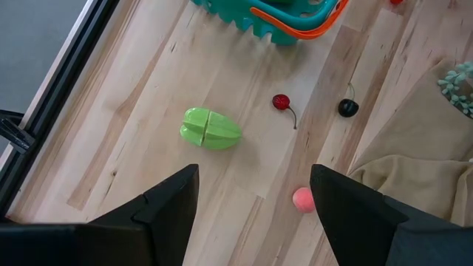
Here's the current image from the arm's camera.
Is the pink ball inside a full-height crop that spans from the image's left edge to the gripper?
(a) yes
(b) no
b
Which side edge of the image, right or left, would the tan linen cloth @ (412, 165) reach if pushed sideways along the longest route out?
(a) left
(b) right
a
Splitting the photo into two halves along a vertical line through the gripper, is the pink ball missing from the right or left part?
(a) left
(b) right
a
